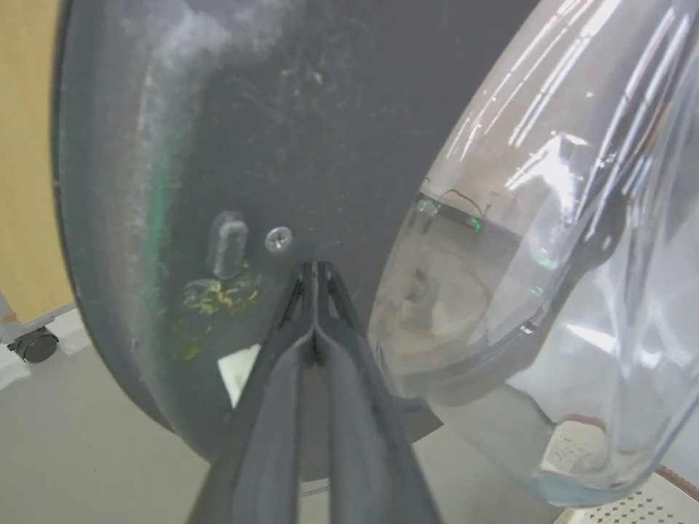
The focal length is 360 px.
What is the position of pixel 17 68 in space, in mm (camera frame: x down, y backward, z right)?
(-253, -408, -432)

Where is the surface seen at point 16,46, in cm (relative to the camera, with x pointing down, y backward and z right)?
(-27.5, -39.6, -42.4)

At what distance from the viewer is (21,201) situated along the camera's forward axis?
484 millimetres

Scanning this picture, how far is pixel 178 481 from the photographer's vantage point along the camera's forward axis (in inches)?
19.99

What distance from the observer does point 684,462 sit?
1.630 ft

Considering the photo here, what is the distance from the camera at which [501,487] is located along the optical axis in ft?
1.817

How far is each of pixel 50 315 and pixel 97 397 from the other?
176 mm

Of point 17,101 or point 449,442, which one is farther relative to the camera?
point 449,442

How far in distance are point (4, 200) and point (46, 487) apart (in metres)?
0.425

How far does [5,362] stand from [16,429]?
0.567 ft

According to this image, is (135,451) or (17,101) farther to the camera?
(135,451)

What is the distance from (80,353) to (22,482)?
0.251m

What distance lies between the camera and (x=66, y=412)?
56.5 centimetres

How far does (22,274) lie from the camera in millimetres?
535

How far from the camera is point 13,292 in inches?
21.12

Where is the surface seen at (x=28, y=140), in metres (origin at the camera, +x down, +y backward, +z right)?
(-0.174, -0.456, -0.458)

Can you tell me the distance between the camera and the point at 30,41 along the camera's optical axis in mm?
406

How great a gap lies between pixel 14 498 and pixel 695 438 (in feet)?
3.063

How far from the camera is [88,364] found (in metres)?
0.647

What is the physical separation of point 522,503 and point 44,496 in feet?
2.268

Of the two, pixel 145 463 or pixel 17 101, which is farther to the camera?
pixel 145 463
